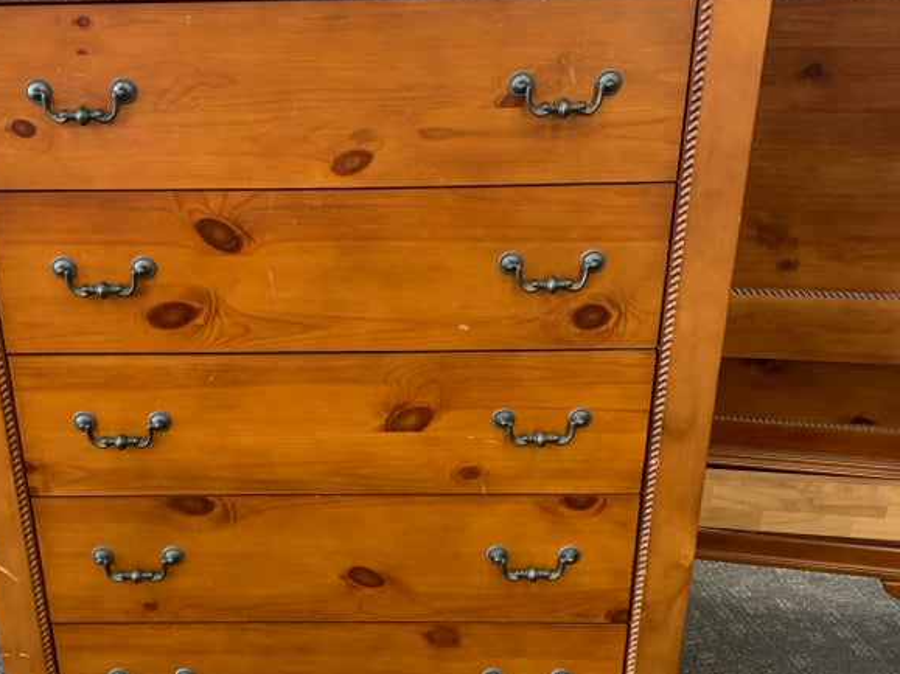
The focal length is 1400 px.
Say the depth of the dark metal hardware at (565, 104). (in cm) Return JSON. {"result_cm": 148.9}
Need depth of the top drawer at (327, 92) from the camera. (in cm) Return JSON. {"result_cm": 150.4}
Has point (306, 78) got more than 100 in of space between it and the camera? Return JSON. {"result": false}
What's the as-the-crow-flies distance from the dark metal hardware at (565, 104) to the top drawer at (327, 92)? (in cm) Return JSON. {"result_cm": 25.5}
